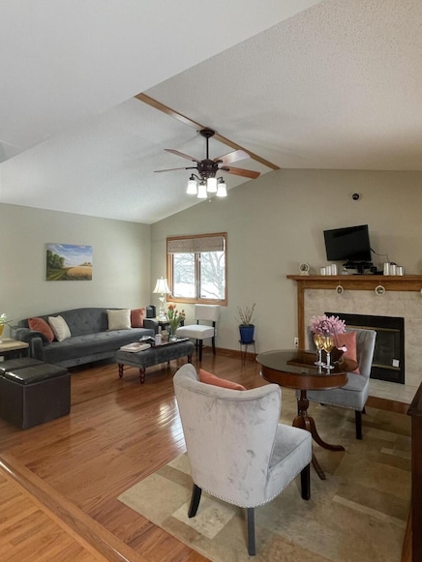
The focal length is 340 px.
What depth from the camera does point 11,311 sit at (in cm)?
542

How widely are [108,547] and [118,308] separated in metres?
5.16

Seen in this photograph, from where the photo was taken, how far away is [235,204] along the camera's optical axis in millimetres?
6204

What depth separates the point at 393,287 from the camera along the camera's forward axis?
4622 mm

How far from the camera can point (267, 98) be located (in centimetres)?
297

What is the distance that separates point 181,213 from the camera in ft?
23.2

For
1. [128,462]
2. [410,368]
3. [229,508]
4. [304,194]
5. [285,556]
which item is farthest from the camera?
[304,194]

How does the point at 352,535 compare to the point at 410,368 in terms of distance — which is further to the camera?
the point at 410,368

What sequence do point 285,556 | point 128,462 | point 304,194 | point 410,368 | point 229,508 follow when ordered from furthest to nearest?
point 304,194, point 410,368, point 128,462, point 229,508, point 285,556

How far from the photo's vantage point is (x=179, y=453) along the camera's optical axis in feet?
9.52

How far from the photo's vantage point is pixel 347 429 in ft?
10.6

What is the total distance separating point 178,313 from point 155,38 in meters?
5.56

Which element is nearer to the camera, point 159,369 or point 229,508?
point 229,508

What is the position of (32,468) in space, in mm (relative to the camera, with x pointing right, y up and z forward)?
(-1326, -1388, 2680)

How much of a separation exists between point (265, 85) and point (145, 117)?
1465 millimetres

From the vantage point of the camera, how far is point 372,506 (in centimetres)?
219

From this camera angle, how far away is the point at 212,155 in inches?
194

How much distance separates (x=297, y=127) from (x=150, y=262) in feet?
15.9

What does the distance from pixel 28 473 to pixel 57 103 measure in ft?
8.49

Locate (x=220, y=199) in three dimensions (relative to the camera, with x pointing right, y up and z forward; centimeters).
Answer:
(18, 156, 645)

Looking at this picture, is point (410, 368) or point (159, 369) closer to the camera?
point (410, 368)

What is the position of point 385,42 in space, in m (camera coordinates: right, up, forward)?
(1.00, 1.37, 1.87)

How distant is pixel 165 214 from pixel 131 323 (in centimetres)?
234
